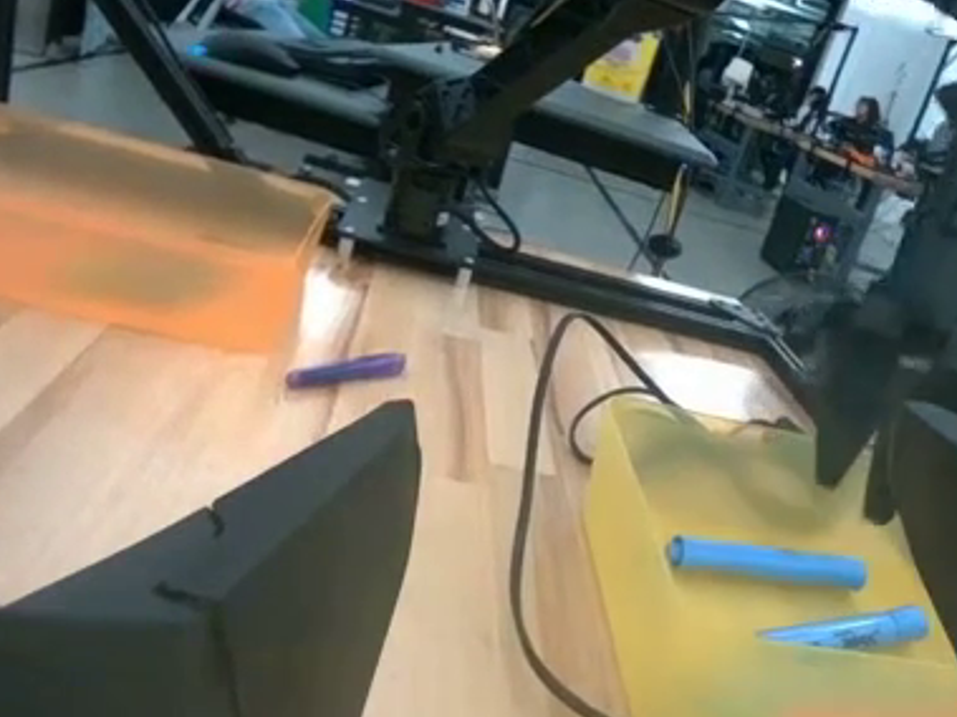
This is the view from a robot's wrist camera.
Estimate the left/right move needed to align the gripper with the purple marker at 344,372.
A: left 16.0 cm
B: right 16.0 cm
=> A: left 16.0 cm
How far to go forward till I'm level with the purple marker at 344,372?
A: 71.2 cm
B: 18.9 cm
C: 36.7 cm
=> C: 36.7 cm
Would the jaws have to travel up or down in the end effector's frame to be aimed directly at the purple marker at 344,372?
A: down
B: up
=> A: down
